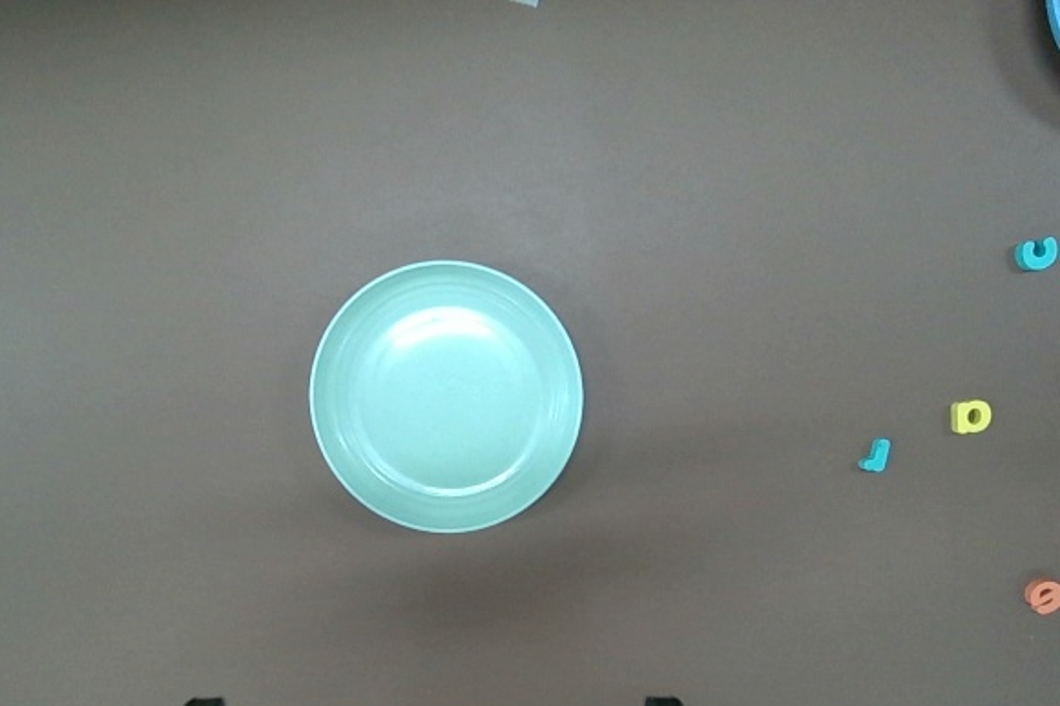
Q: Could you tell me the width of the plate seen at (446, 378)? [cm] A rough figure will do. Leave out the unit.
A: 20
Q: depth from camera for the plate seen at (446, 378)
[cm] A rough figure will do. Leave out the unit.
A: 52
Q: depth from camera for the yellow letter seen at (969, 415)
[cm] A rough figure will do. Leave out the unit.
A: 53
